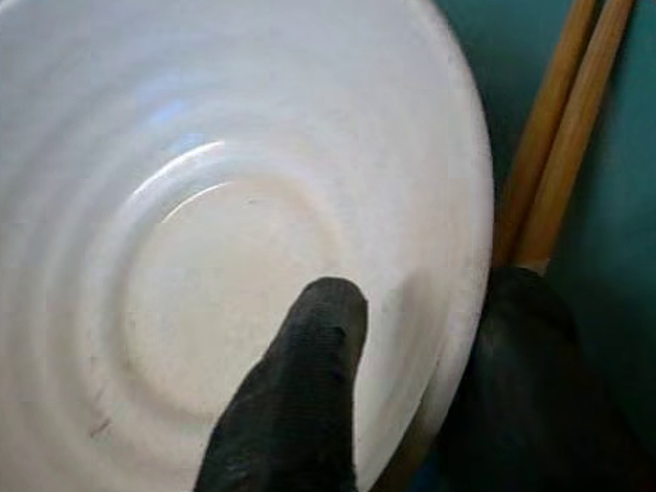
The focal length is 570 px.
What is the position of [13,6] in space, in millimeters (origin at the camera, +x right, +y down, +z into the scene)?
(-82, -62, 149)

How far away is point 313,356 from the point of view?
72 mm

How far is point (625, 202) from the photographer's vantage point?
0.369ft

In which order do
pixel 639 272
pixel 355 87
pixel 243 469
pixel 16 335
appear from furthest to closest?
pixel 16 335, pixel 355 87, pixel 639 272, pixel 243 469

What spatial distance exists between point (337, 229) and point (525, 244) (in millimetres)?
45

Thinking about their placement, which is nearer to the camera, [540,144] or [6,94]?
[540,144]

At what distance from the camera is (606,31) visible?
12.8cm

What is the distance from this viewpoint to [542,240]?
4.51 inches

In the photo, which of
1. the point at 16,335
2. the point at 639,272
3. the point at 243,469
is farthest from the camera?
the point at 16,335

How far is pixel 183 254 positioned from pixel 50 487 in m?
0.065

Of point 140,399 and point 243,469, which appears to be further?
point 140,399

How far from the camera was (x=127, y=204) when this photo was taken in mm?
170

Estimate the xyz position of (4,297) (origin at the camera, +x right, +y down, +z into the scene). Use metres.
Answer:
(-0.089, 0.014, 0.160)

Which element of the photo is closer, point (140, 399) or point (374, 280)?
point (374, 280)

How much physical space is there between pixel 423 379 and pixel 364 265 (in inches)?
2.06

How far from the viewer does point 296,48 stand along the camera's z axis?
0.140 m

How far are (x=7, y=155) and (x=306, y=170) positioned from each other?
0.086 meters

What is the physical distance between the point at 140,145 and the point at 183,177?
1.6cm

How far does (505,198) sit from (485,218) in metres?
0.047

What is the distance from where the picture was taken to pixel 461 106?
0.283 ft

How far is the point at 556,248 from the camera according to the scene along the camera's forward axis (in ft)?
0.381

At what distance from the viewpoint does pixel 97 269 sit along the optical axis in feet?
0.548

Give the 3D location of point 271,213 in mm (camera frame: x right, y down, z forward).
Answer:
(-15, -9, 153)
